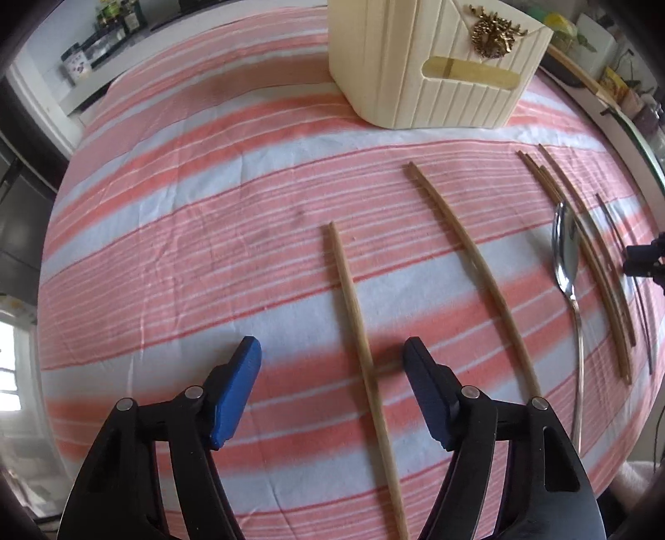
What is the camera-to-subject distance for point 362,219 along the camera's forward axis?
0.137 metres

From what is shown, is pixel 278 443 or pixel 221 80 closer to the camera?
pixel 278 443

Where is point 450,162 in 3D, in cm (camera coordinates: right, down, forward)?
(8.3, -7.8, 15.1)

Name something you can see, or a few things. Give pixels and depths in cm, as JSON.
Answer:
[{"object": "holder", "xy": [428, 63], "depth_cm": 11.1}, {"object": "striped counter", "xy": [185, 248], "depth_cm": 13.3}, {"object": "chopstick", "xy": [356, 332], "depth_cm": 11.9}]

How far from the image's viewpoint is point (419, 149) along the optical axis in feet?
0.507

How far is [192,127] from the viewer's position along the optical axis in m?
0.166

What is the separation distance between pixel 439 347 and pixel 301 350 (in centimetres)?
6.7

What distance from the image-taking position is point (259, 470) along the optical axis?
0.096 m

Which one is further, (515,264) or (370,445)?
(515,264)

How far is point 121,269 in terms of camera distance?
5.06 inches

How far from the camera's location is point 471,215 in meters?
0.139

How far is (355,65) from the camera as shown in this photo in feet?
0.436

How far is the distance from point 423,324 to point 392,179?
0.088m

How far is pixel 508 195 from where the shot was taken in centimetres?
14.5

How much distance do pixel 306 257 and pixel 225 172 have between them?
0.083 meters

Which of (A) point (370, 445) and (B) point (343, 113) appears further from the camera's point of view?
(B) point (343, 113)

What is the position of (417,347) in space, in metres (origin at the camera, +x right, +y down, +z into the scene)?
(0.036, 0.030, 0.098)

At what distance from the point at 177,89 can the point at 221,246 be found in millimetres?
236
